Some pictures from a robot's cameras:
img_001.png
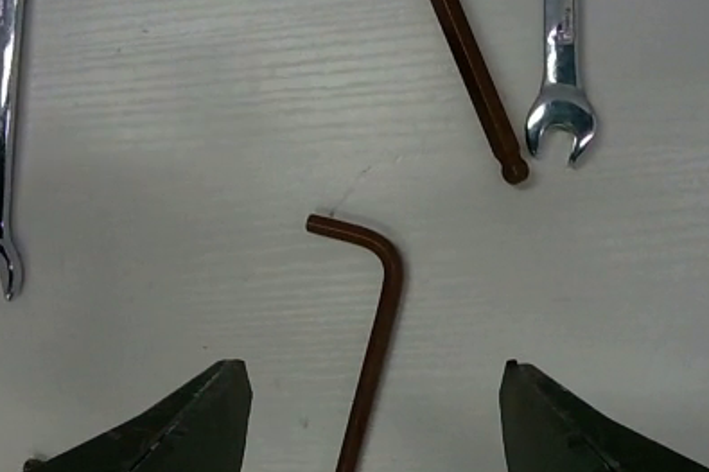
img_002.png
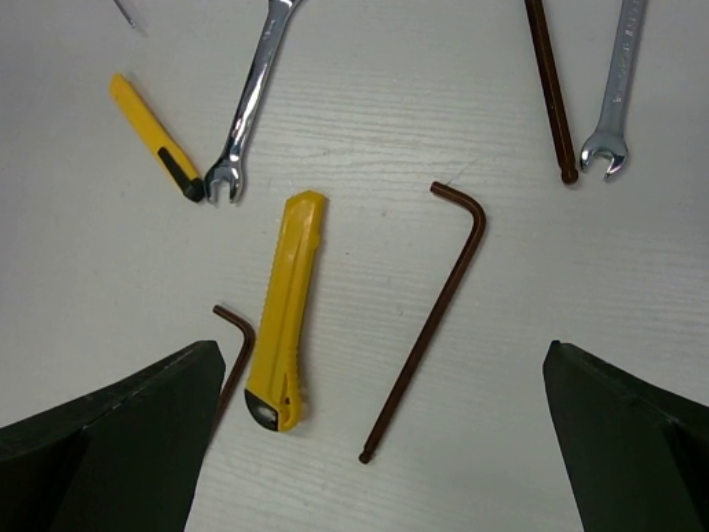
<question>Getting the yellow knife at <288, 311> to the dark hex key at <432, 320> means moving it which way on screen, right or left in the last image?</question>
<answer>right</answer>
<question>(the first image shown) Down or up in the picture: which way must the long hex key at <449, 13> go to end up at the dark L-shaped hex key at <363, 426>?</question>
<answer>down</answer>
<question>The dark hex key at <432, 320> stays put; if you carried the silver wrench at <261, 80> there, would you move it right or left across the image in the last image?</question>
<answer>right</answer>
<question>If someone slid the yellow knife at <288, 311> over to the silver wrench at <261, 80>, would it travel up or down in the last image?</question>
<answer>up</answer>
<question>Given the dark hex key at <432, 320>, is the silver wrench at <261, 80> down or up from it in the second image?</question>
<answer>up</answer>
